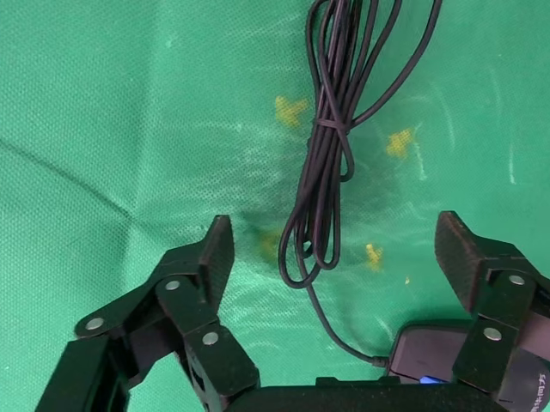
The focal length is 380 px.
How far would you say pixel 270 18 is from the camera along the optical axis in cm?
15.7

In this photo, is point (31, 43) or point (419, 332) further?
point (419, 332)

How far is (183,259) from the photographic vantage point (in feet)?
0.403

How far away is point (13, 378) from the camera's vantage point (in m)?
0.176

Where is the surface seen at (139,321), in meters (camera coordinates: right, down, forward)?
(-0.036, 0.031, 0.103)

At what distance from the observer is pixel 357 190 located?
179 mm

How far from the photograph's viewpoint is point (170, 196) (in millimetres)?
168

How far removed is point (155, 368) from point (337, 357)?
0.309 feet

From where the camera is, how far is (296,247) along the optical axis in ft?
0.565

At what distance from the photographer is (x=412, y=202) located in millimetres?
186

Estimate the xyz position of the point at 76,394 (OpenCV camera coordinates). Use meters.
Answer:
(-0.039, 0.037, 0.077)

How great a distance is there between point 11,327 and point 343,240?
0.151 meters

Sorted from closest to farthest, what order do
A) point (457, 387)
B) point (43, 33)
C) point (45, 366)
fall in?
point (457, 387) → point (43, 33) → point (45, 366)

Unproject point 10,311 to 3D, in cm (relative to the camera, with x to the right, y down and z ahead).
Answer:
(-11.2, 4.5, 16.9)

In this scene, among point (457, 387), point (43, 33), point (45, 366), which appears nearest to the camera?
point (457, 387)

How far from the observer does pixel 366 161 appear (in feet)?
0.580

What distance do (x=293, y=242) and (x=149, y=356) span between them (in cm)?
8.9

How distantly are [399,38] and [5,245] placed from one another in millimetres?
190

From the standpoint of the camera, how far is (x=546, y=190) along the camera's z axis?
198 mm

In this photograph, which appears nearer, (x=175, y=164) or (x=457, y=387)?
(x=457, y=387)

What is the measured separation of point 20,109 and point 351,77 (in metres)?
0.129

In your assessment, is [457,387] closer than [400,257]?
Yes

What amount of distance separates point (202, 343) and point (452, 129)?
157 millimetres
